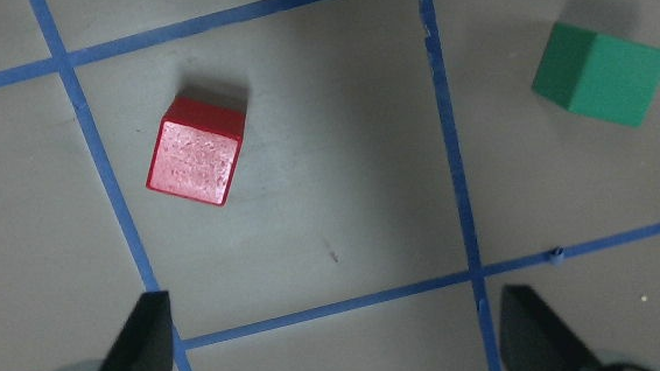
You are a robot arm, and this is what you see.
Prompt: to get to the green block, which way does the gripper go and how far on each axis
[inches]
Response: You'd move 6.8 inches to the right, 2.3 inches up and 6.7 inches forward.

